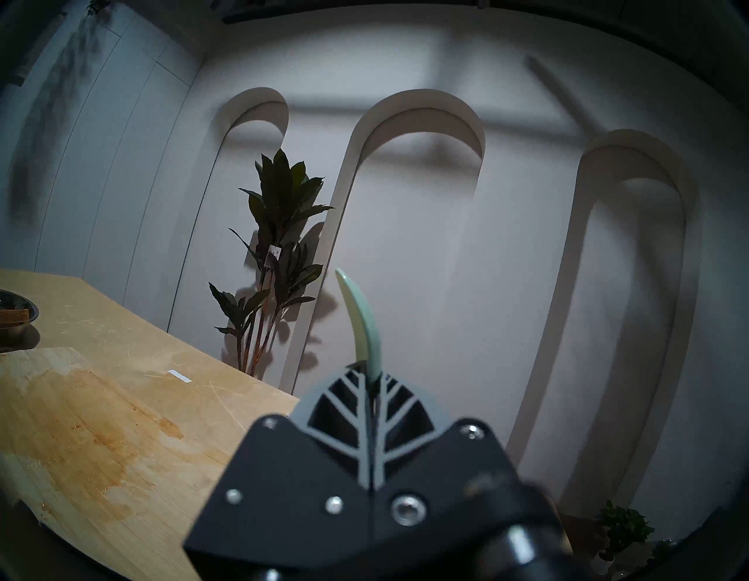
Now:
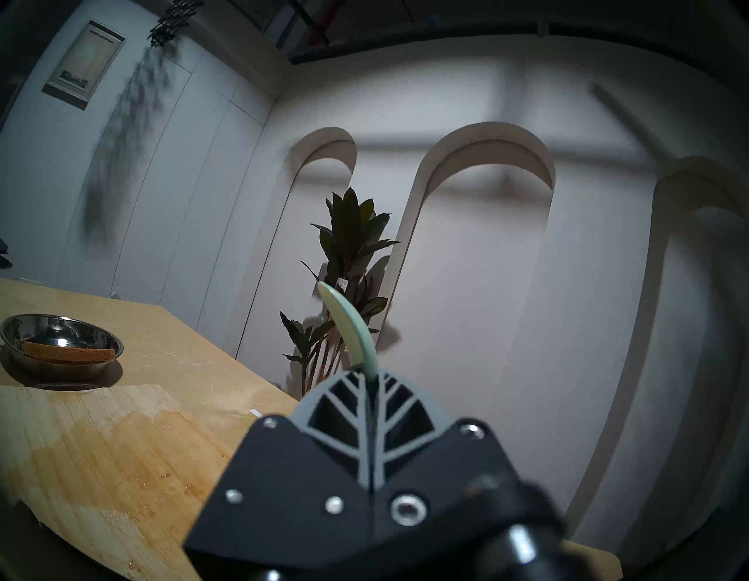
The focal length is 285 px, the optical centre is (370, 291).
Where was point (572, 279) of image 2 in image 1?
[496, 243]
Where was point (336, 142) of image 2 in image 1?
[267, 103]
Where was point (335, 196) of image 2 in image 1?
[264, 158]
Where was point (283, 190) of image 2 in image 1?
[210, 153]
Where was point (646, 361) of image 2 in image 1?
[568, 320]
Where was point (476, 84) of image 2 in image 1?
[412, 50]
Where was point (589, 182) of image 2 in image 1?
[516, 152]
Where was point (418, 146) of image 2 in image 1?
[353, 110]
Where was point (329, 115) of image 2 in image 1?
[260, 76]
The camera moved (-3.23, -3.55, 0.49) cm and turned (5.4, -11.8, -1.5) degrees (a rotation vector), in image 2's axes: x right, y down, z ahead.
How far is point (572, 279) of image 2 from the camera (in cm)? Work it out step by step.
Same point in image 1: (496, 243)
Lens distortion: too large to triangulate
Depth ~ 126.3 cm
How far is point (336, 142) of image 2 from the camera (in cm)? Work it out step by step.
Same point in image 1: (267, 103)
Lens distortion: too large to triangulate
Depth ~ 238.6 cm
